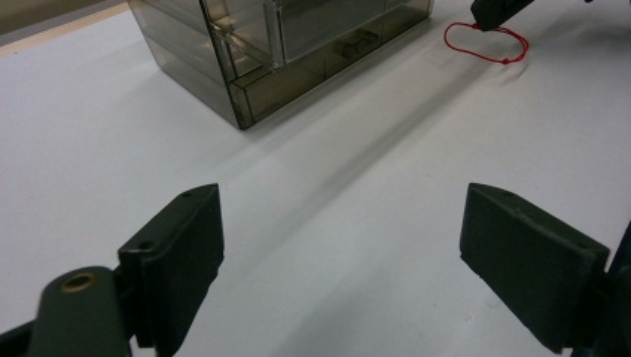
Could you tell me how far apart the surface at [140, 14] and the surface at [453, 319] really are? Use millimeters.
289 millimeters

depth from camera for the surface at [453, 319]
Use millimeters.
140 millimeters

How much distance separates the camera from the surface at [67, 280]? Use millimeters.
62 millimeters

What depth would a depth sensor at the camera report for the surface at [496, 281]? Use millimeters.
83 millimeters

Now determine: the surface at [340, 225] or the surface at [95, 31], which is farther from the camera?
The surface at [95, 31]

